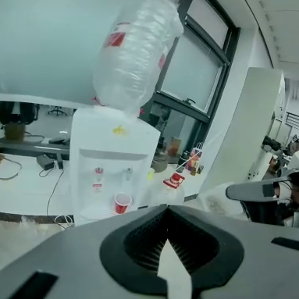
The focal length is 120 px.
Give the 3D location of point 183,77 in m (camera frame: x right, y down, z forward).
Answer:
(0.330, -0.750, 1.081)

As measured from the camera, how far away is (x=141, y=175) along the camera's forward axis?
50.6 centimetres

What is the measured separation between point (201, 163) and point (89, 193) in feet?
4.16

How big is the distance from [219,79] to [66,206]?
207.9 centimetres

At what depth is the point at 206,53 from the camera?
106.6 centimetres

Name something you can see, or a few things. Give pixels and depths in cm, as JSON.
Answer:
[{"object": "cup", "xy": [122, 203], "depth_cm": 49.3}]

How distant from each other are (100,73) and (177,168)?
1135 mm

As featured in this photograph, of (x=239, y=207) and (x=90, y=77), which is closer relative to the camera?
(x=239, y=207)

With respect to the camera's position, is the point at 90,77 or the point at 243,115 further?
the point at 243,115

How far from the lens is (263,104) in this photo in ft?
2.83

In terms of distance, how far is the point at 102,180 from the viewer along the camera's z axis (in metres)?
0.46

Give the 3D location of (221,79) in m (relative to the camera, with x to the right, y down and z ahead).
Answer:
(0.918, -0.931, 1.248)

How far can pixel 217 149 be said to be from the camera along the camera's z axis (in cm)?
132.2

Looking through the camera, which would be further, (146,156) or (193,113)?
(193,113)

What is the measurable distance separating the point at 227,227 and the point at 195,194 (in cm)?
161.2

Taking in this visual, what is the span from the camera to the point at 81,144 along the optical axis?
0.34 m

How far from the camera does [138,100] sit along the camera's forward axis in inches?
15.84

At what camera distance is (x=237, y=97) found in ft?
3.67
